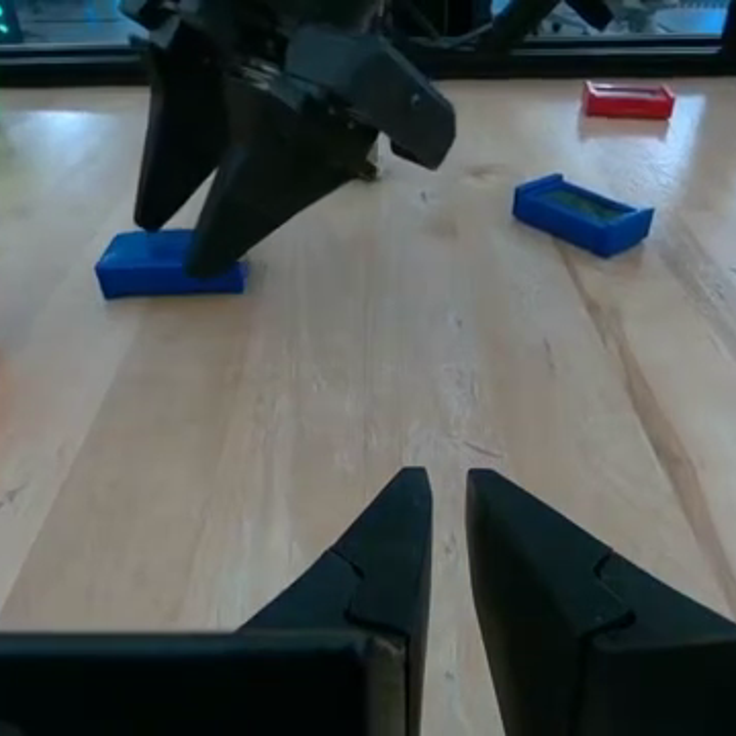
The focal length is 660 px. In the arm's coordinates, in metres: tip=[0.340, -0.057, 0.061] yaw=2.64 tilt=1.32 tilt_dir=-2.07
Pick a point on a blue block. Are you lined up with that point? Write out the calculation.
Blue block: pixel (140, 266)
Going straight down, the gripper lands at: (428, 705)
Offset right in the picture ~ -0.113 m
Offset up in the picture ~ 0.175 m
Picture right, in the arm's axes = (cos(yaw), sin(yaw)) = (cos(2.64), sin(2.64)) = (-0.877, 0.481)
Picture up, in the arm's axes = (-sin(yaw), cos(yaw)) = (-0.481, -0.877)
Move = offset right * picture right + offset up * picture up = -0.113 * (-0.877, 0.481) + 0.175 * (-0.481, -0.877) = (0.015, -0.208) m
Goal = tip + move = (0.340, -0.057) + (0.015, -0.208) = (0.355, -0.265) m
Length of the move = sqrt(0.015**2 + (-0.208)**2) = 0.209 m
Lined up (within 0.02 m)? 0.209 >= 0.02, so no
